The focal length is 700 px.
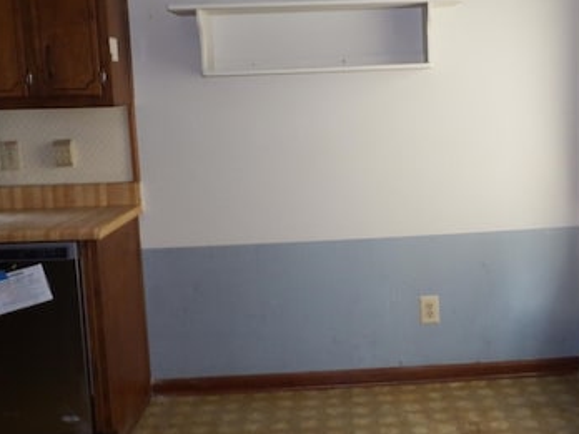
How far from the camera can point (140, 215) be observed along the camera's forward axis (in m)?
3.27

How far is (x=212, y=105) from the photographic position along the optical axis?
3153 millimetres

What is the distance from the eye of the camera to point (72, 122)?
320 cm

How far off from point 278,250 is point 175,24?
3.62 ft

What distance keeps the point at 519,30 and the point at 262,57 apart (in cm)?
116

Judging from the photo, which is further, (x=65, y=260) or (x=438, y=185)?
(x=438, y=185)

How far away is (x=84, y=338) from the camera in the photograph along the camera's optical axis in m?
2.74

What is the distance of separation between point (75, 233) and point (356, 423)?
4.46 feet

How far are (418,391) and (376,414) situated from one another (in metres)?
0.29

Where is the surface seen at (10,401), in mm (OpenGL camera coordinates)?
(-1043, -693, -2826)

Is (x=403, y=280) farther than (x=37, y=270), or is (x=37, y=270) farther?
(x=403, y=280)

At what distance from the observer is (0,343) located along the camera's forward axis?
2.77 metres

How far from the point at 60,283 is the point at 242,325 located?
3.01 feet

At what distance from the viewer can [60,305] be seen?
8.92 ft

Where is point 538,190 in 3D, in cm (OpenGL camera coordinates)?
(115, 12, -315)

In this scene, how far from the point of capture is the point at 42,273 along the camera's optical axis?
2.69 meters

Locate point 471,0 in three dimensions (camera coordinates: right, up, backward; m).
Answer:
(0.81, 0.96, -3.01)

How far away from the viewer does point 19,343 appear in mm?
2762

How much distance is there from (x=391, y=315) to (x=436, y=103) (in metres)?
1.00

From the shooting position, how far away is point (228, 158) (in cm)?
319
